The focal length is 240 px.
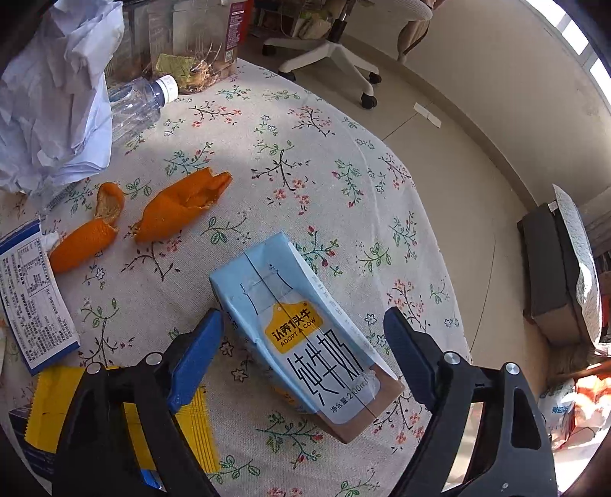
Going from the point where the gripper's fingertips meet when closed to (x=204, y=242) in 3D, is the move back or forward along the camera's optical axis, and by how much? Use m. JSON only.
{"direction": "forward", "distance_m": 0.021}

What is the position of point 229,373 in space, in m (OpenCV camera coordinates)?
(-0.046, 0.074, 0.123)

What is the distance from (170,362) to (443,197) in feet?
2.721

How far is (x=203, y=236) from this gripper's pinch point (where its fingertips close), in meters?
0.088

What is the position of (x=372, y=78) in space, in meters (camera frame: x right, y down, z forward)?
(0.322, -0.822, 0.885)

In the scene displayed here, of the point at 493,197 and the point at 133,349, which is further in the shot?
the point at 493,197

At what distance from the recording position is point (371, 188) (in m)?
0.213

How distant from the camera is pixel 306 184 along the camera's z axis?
192 mm

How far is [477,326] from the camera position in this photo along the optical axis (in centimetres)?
52.5

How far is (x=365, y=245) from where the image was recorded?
19.0cm

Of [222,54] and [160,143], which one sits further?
[222,54]

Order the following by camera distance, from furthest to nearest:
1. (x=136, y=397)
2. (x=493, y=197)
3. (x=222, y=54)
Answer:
1. (x=493, y=197)
2. (x=222, y=54)
3. (x=136, y=397)

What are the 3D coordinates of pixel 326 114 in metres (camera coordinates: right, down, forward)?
(0.024, -0.156, 0.240)

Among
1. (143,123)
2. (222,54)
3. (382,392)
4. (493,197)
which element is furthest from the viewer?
(493,197)

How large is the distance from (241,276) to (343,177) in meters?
0.139

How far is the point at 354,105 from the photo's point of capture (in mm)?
745

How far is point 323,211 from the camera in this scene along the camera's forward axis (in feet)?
0.610

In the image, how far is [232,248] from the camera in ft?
0.505

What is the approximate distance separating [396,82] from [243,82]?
1.222 metres

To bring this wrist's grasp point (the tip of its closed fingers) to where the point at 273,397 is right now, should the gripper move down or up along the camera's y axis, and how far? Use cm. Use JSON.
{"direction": "down", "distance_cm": 5.3}

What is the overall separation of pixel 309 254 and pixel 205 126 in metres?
0.158

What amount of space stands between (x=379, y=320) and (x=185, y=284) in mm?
140

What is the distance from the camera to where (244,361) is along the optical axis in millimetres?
128

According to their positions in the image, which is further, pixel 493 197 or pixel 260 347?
pixel 493 197

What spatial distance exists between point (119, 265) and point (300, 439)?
16.8cm

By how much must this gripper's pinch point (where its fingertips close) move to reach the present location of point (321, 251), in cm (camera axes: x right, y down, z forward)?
(1.1, -3.5, 4.4)

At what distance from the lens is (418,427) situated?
0.130m
